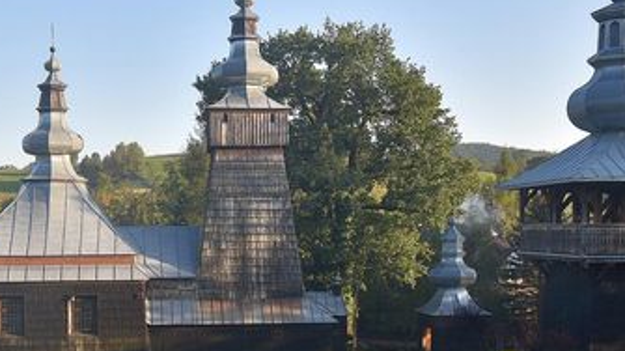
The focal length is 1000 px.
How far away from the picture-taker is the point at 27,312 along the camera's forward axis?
2735cm

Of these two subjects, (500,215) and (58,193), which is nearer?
(58,193)

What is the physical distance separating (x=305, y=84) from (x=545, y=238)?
1430 centimetres

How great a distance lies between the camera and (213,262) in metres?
29.5

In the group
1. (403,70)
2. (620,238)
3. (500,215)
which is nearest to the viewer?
(620,238)

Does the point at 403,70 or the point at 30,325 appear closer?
the point at 30,325

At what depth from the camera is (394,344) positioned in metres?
38.6

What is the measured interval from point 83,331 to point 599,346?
13.8 m

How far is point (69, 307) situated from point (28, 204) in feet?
11.9

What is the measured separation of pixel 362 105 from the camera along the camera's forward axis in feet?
122

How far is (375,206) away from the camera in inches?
1452

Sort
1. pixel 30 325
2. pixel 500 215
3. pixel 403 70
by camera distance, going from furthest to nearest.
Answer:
1. pixel 500 215
2. pixel 403 70
3. pixel 30 325

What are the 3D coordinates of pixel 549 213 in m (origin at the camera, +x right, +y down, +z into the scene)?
(6.18, 1.00, 26.42)

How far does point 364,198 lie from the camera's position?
3645cm

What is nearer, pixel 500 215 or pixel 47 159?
pixel 47 159

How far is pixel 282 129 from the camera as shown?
99.0ft

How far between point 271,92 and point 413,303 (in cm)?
1033

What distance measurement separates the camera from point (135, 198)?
62736mm

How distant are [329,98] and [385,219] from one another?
4.99 metres

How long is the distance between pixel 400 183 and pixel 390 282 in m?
4.62

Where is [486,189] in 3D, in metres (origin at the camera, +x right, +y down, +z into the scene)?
(9.75, 0.79, 56.77)

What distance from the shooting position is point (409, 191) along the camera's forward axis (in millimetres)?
36847

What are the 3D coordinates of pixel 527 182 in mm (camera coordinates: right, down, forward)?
(5384, 164, 25393)
